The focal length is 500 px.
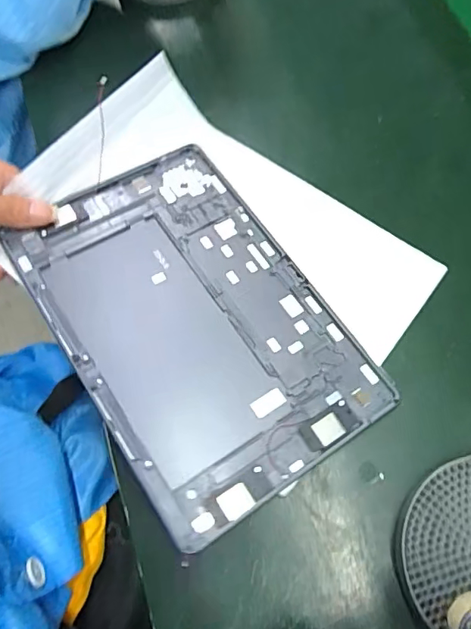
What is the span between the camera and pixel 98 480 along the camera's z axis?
0.46 m

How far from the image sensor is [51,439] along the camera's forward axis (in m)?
0.40

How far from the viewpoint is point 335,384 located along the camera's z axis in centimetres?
32.8

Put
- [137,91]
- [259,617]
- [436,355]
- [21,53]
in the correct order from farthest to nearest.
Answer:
[21,53] → [137,91] → [436,355] → [259,617]

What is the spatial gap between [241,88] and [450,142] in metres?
0.18

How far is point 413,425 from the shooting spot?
0.32 metres

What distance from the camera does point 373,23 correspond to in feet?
1.48

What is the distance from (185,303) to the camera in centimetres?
35.0

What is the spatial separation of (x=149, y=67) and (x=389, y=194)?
0.21 metres

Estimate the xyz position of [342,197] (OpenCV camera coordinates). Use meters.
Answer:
(0.084, -0.088, 0.385)

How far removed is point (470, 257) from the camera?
1.181ft

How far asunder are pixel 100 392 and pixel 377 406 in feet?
0.58

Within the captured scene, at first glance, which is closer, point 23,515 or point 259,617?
point 259,617

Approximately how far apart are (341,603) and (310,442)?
93mm

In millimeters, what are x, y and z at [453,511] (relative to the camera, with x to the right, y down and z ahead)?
(133, 120, 295)

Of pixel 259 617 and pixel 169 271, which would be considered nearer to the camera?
pixel 259 617

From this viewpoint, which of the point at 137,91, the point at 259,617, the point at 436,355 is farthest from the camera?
the point at 137,91

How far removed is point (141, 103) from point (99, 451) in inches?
12.10

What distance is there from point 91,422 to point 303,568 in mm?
266

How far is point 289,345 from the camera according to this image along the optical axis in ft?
1.12

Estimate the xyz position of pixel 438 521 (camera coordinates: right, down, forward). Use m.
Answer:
(0.123, 0.125, 0.294)

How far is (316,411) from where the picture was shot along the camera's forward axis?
31.7 cm

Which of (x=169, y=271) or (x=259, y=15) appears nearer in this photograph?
(x=169, y=271)
